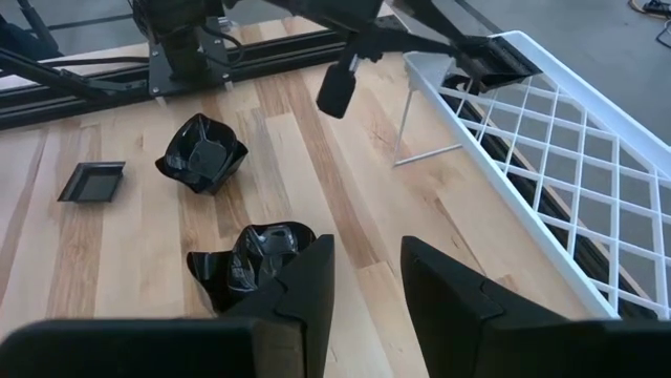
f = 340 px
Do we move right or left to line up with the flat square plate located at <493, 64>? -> right
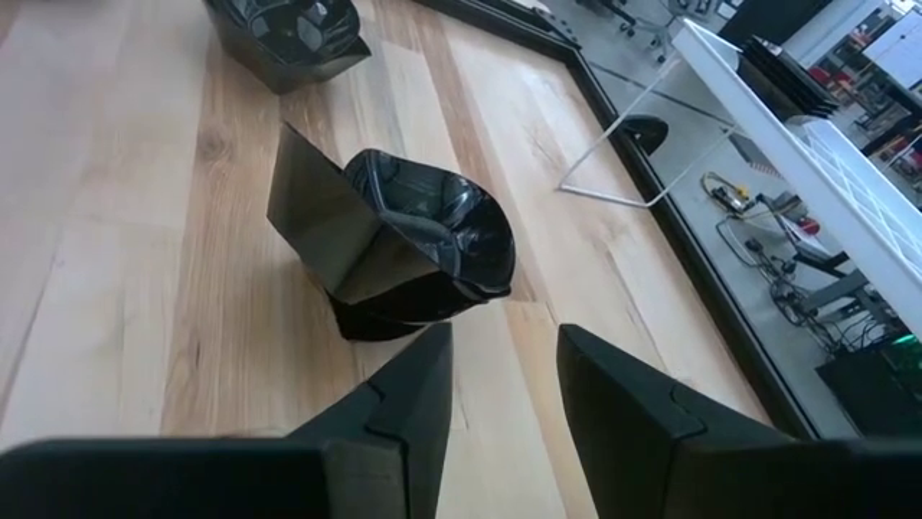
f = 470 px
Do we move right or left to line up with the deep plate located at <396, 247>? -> left
